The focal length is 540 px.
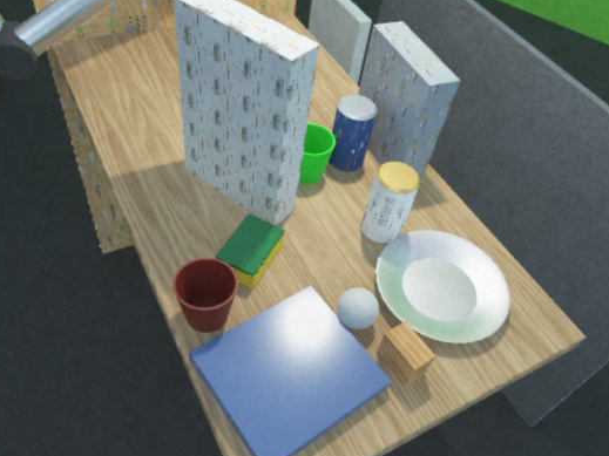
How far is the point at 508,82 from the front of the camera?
1.131m

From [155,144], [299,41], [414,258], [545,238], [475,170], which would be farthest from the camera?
[475,170]

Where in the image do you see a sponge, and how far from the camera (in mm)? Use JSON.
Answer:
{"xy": [251, 249], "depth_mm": 767}

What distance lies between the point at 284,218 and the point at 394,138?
0.236m

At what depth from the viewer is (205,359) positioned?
2.171 feet

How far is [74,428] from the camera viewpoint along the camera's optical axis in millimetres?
1264

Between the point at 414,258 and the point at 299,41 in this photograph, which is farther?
the point at 414,258

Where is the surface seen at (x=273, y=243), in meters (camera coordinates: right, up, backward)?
(-0.044, -0.022, -0.778)

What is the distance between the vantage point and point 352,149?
2.970ft

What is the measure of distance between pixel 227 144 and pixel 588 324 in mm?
856

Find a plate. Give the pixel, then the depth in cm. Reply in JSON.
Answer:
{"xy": [442, 286], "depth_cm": 80.1}

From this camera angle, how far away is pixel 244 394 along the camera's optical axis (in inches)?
25.09

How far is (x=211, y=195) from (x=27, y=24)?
0.404 m

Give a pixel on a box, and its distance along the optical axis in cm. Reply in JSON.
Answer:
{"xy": [288, 376], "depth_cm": 65.8}

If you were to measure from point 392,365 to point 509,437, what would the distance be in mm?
867

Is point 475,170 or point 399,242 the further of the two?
point 475,170

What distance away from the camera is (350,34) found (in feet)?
6.351

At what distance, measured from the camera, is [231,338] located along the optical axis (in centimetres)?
68.4

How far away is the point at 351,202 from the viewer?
0.902 metres

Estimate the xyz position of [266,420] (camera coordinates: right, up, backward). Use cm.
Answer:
(-4.4, -22.4, -62.0)
